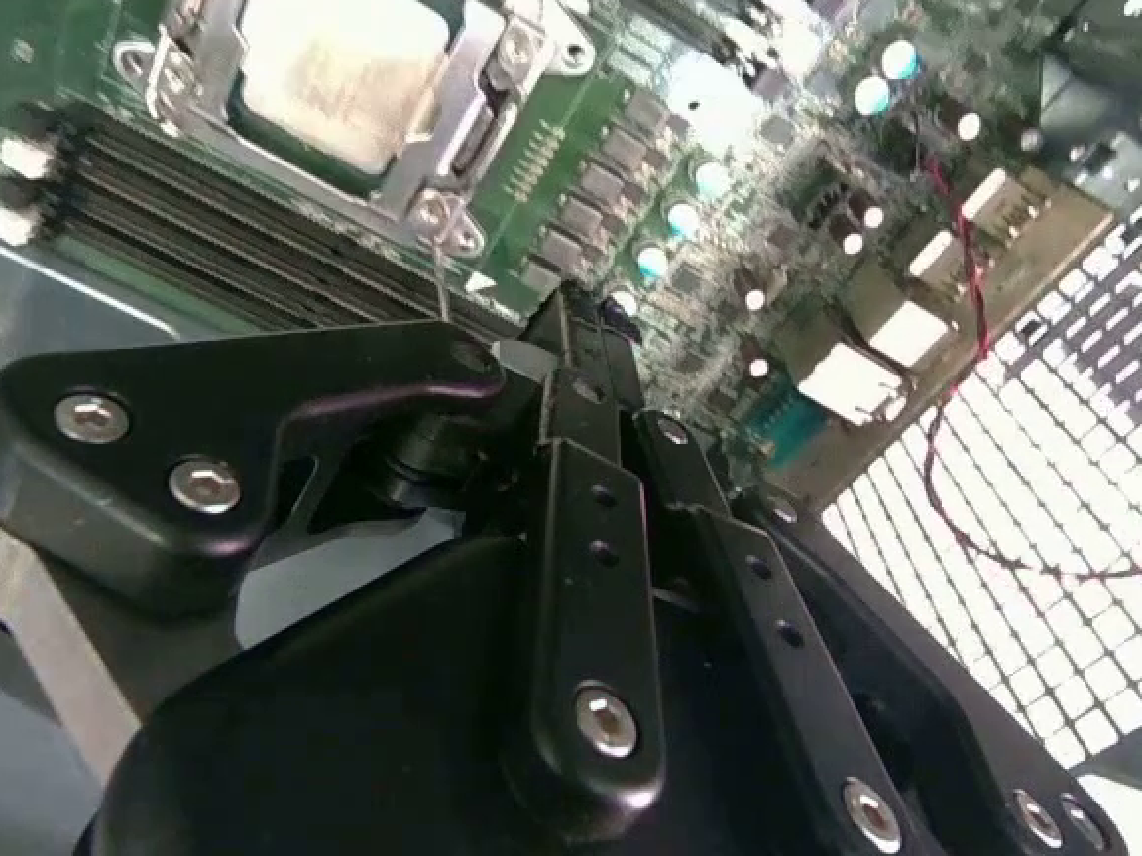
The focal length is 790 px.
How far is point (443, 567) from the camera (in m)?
0.080
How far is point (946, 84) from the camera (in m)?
0.189
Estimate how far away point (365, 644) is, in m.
0.067
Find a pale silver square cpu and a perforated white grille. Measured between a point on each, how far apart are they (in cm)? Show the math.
Pale silver square cpu: pixel (342, 54), depth ~ 18.3 cm
Perforated white grille: pixel (1065, 500), depth ~ 15.1 cm
Offset across the image ~ 17.8 cm
Depth offset = 18.3 - 15.1 = 3.2 cm
Distance = sqrt(offset across the image**2 + depth offset**2) = sqrt(17.8**2 + 3.2**2) = 18.1 cm
